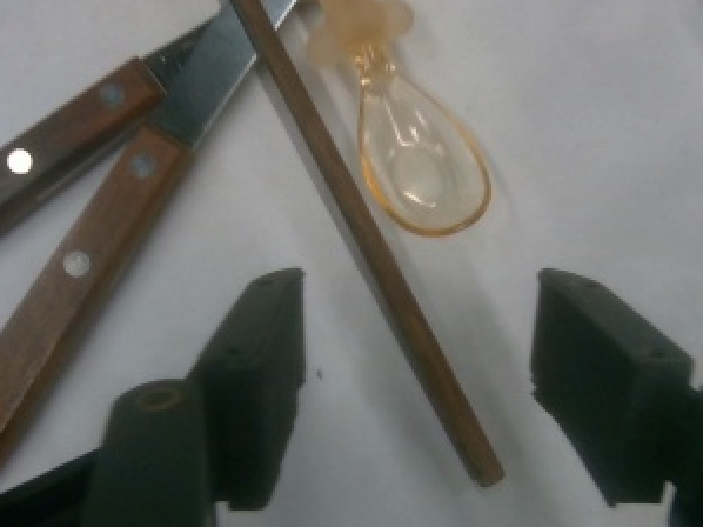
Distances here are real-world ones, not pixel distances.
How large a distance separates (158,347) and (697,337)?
0.441ft

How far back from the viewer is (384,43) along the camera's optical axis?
12.2cm

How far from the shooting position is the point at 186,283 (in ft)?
0.428

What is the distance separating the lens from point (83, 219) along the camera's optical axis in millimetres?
122

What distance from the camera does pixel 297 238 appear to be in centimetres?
13.0

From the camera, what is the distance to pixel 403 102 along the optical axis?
0.132 meters

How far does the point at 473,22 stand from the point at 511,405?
0.099 m

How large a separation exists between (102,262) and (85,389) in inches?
1.33

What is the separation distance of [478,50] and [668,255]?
0.235 feet

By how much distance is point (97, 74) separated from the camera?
0.136 metres

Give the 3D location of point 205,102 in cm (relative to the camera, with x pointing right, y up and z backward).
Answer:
(-3.5, 3.9, -12.6)

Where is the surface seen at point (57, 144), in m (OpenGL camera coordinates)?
(-0.070, 0.028, -0.125)

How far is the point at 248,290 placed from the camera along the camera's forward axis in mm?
91

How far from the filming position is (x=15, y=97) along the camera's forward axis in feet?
0.449

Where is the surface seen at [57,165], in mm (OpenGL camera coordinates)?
(-70, 23, -125)

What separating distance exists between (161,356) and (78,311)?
2.2 centimetres

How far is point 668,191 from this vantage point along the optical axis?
12.7 centimetres

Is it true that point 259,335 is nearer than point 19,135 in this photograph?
Yes

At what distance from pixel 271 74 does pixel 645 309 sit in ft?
0.364

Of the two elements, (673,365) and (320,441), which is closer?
(673,365)
